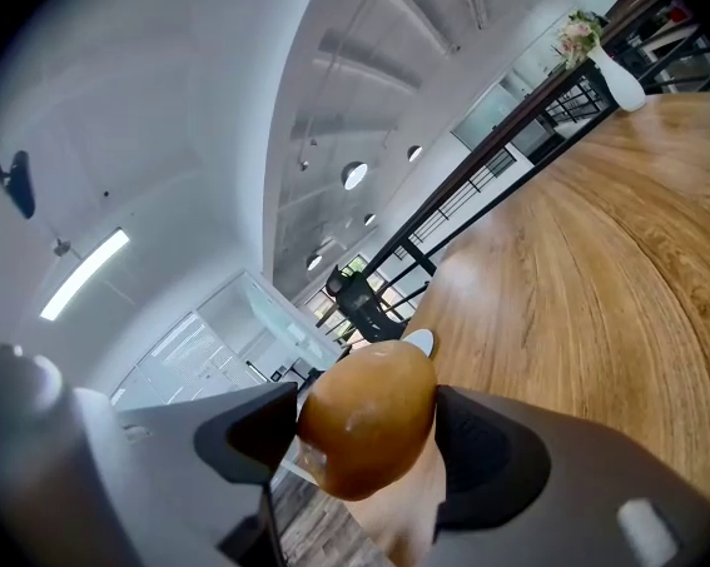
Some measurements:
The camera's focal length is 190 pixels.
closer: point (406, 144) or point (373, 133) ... point (373, 133)
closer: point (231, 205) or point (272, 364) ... point (231, 205)
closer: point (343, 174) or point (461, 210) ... point (343, 174)
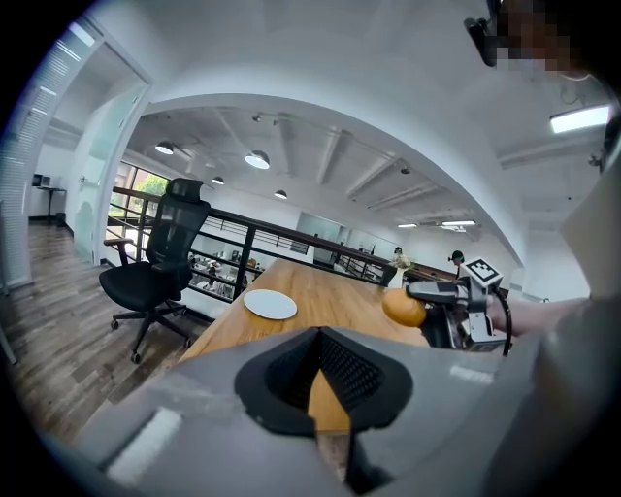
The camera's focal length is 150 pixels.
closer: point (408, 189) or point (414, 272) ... point (414, 272)
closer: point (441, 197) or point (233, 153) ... point (441, 197)
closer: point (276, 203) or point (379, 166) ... point (379, 166)
